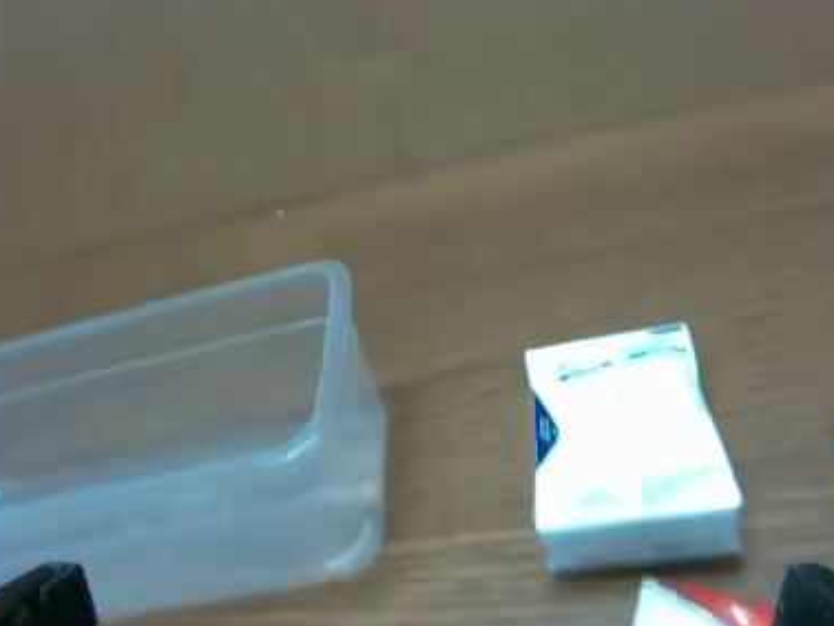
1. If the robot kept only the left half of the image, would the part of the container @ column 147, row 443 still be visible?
yes
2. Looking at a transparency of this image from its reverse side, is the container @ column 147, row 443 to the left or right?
right
